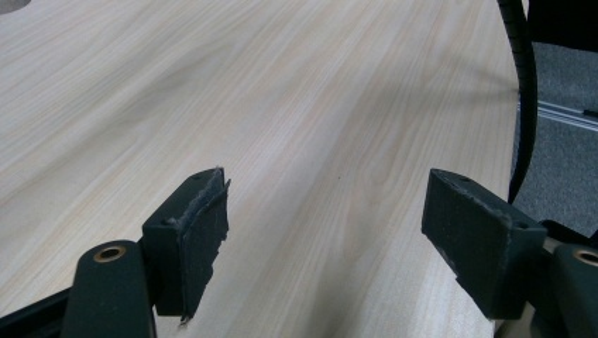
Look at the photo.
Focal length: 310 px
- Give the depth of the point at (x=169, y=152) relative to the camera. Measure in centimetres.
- 20.1 centimetres
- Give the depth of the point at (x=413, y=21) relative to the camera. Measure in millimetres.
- 291 millimetres
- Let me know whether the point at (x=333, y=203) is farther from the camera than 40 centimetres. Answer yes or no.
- no
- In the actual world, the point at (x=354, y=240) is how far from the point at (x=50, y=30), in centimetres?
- 35.5 centimetres
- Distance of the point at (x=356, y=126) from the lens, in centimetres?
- 21.1 centimetres
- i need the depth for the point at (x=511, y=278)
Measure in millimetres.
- 68 millimetres
